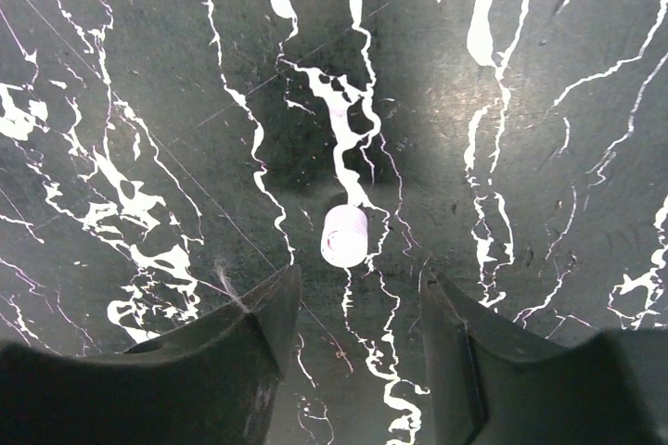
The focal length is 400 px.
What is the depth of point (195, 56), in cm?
14.4
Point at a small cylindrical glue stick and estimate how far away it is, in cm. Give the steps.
Location: (344, 236)
Edge pixels: (344, 205), (344, 267)
Apparent size = 267 - 205 = 62 px
Real size ≈ 2.7 cm
Depth = focal length * real size / apparent size = 400 * 2.7 / 62 = 17.4 cm
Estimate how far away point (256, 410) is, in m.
0.092
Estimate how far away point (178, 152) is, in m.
0.165
